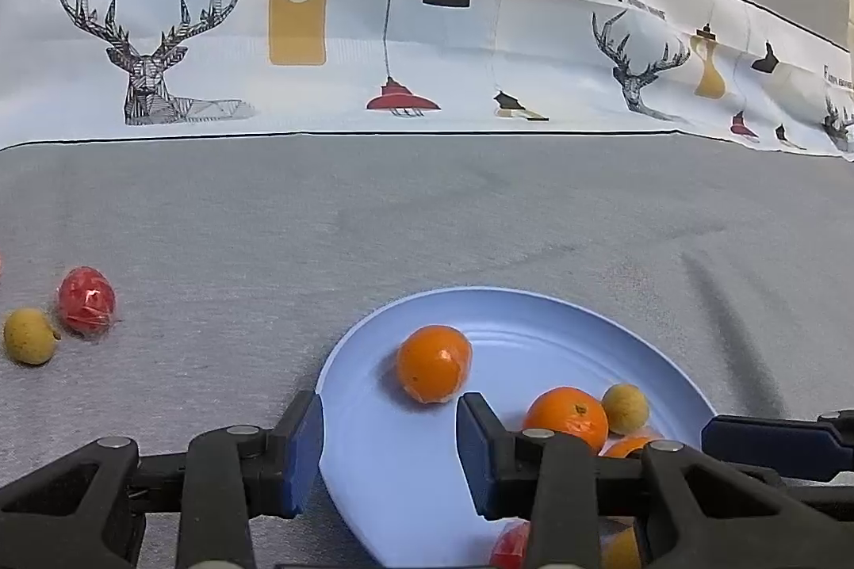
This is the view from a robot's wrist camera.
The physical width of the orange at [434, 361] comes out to 0.034 m.
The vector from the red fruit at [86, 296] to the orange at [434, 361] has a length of 0.169 m.
